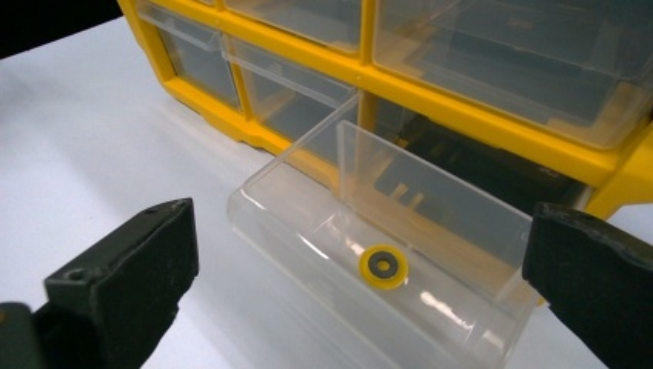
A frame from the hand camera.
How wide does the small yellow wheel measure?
Around 1.1in

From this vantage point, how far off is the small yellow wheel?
Around 8.1in

